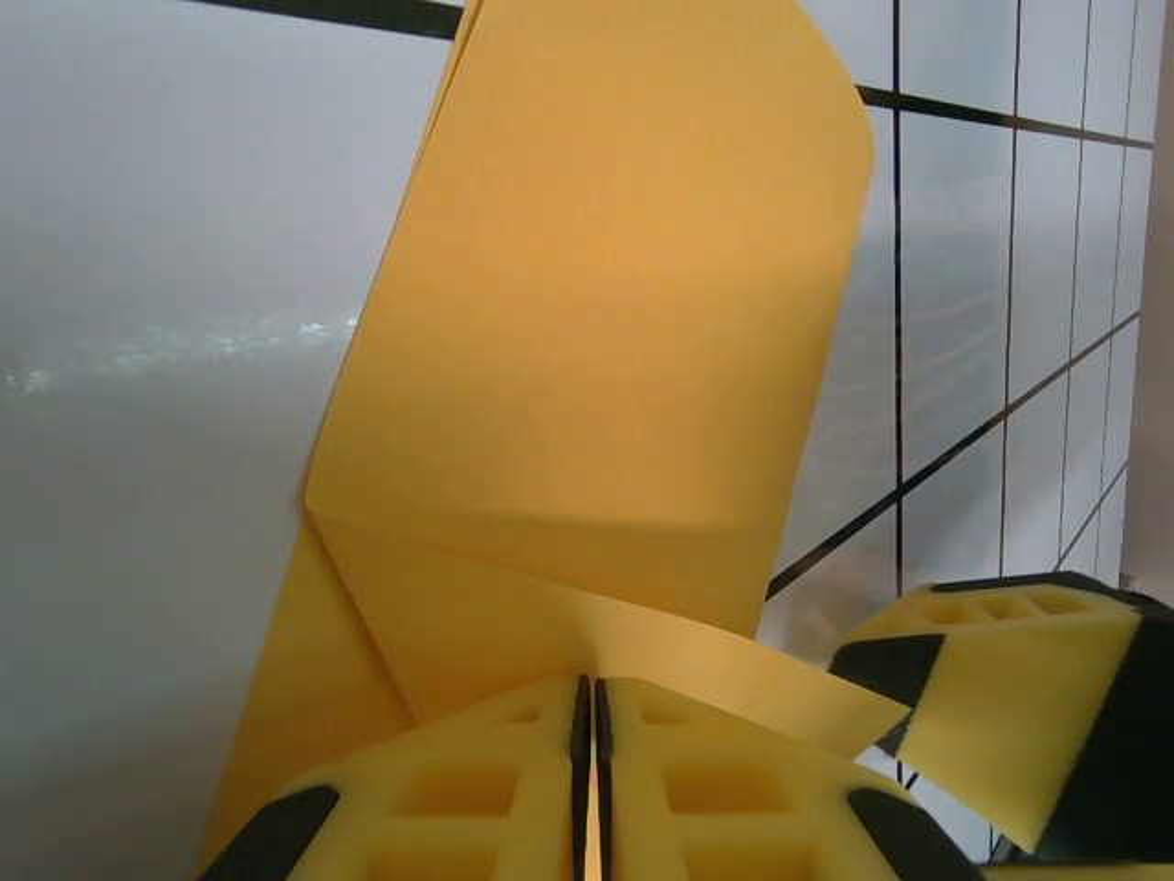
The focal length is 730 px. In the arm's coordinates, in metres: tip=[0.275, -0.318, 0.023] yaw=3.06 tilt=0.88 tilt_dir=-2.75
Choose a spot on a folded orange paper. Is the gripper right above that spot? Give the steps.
Folded orange paper: pixel (606, 331)
Going straight down, the gripper lands at: (527, 680)
Error right in the image ≈ 0.017 m
Error up in the image ≈ 0.050 m
Image right, in the arm's axes = (cos(yaw), sin(yaw)) = (cos(3.06), sin(3.06)) = (-0.997, 0.082)
Image up, in the arm's axes = (-sin(yaw), cos(yaw)) = (-0.082, -0.997)
Move = error right × image right + error up × image up = 0.017 × (-0.997, 0.082) + 0.050 × (-0.082, -0.997) = (-0.021, -0.048) m
New position = tip + move = (0.275, -0.318) + (-0.021, -0.048) = (0.254, -0.366) m
Distance to move = √((-0.021)² + (-0.048)²) = 0.052 m
Lined up (within 0.02 m)? 0.052 ≥ 0.02, so no
